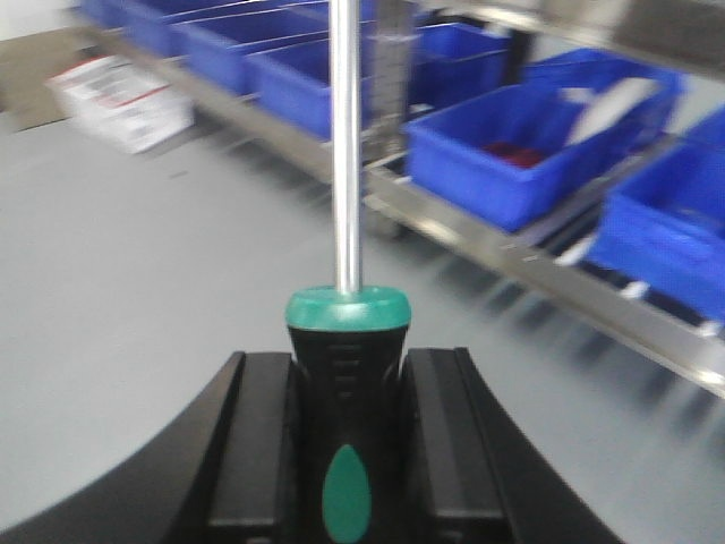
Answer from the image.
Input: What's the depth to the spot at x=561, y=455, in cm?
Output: 123.4
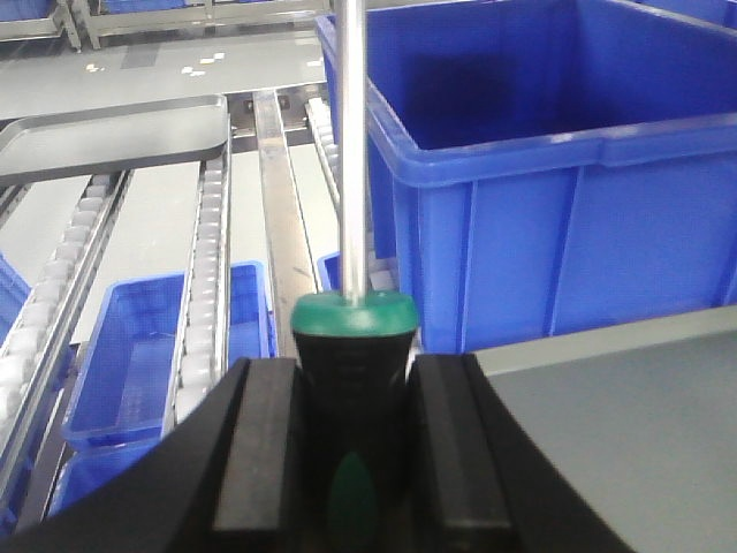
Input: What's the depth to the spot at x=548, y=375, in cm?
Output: 39.9
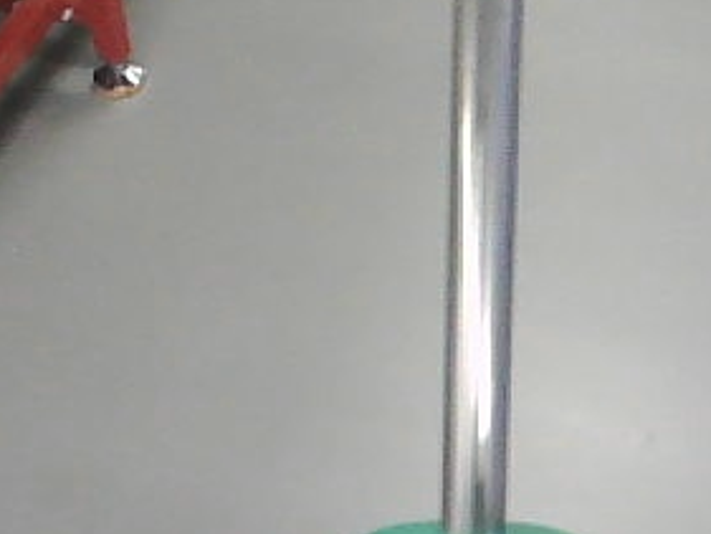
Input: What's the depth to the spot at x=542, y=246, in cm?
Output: 172.3
